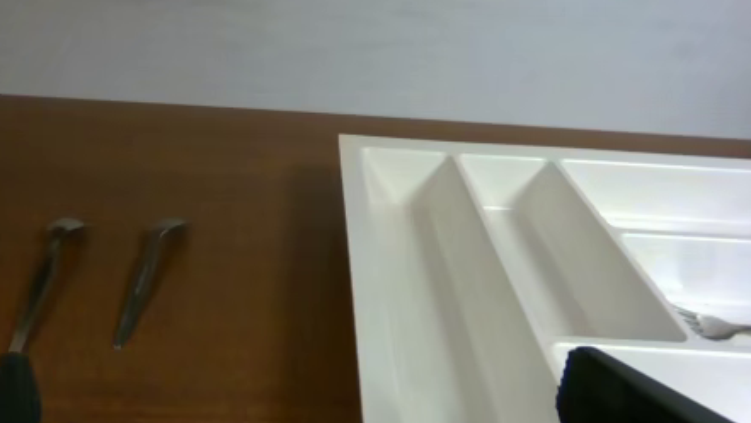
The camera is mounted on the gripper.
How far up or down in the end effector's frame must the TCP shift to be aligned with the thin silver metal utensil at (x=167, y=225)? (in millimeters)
down 141 mm
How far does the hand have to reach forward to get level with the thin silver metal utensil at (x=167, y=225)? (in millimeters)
292 mm
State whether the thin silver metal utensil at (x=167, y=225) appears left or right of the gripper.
left
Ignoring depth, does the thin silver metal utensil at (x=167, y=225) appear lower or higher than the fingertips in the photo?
higher
